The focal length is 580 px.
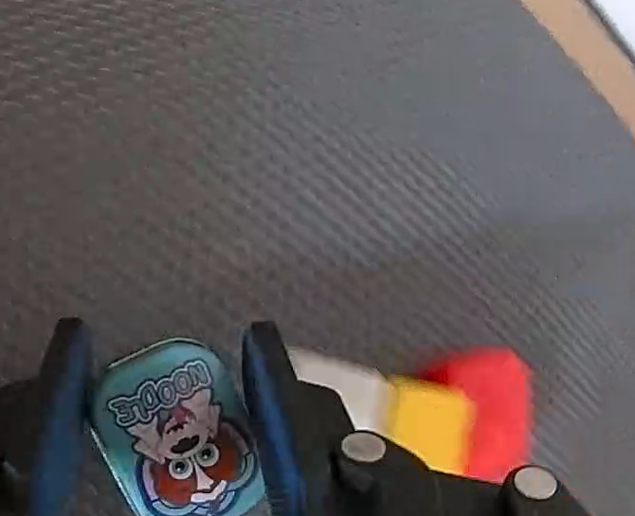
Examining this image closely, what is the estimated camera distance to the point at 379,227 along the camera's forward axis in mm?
178

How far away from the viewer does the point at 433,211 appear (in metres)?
0.190

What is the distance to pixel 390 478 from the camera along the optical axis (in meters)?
0.078

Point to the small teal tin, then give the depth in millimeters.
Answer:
(179, 435), 109 millimeters

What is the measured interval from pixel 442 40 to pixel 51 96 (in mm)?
145

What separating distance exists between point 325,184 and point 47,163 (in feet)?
0.259

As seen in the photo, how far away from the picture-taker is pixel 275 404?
0.095 meters

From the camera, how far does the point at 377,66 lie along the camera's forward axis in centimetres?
18.9

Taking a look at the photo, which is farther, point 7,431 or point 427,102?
point 427,102

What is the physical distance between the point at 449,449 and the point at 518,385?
0.121 feet

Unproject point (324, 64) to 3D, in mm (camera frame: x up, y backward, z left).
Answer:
(60, -177, -4)

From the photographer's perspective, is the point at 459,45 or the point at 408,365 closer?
the point at 408,365

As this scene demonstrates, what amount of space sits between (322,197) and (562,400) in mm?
131

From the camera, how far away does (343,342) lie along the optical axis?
0.544ft

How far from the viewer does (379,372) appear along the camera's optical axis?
17.0 centimetres

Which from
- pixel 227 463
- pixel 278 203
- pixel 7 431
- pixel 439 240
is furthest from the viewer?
pixel 439 240

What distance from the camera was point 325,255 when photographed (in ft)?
0.547

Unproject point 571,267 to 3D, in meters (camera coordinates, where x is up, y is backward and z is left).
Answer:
(-0.007, -0.227, -0.107)
